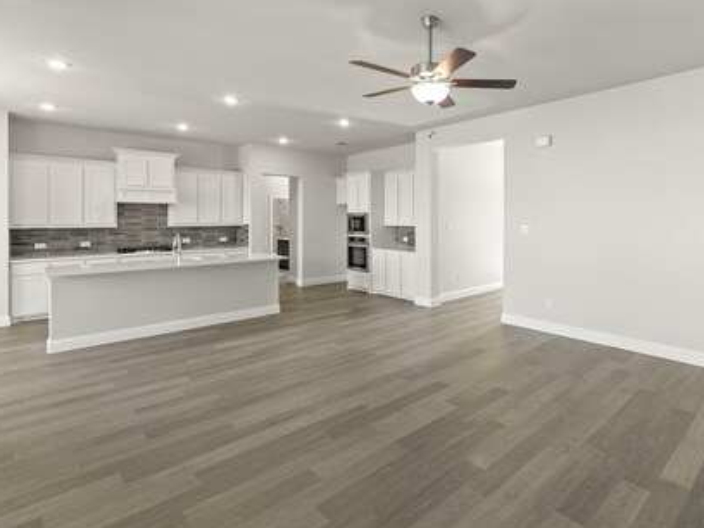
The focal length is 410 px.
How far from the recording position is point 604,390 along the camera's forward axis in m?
3.15

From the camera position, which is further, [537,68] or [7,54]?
[7,54]

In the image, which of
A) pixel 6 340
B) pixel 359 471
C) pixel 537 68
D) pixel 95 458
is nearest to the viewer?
pixel 359 471

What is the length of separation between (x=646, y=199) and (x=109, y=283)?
5.97 meters

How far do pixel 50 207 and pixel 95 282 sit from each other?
2.47 m

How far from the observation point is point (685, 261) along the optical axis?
136 inches

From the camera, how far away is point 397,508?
7.03 feet

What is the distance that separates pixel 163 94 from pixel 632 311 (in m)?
5.76

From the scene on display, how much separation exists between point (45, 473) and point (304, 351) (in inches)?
88.2

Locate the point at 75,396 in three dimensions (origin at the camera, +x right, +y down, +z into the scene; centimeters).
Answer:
(-210, 101, 389)

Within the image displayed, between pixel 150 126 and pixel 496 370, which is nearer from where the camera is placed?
pixel 496 370

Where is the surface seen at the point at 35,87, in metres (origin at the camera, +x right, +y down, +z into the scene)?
(-3.32, -1.96, 5.08)

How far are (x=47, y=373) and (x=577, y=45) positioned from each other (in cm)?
547

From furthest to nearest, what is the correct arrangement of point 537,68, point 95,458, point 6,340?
point 6,340 → point 537,68 → point 95,458

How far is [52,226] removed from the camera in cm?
707

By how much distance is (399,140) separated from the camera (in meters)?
7.46

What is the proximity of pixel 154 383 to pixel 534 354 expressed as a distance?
3.51m

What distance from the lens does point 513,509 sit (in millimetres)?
2021

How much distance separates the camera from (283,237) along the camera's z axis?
11323mm

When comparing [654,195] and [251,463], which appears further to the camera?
[654,195]

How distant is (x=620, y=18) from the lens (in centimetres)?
245

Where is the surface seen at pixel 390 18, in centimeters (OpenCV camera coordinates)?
(29, -172, 273)

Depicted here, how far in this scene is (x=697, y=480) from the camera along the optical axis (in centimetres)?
203
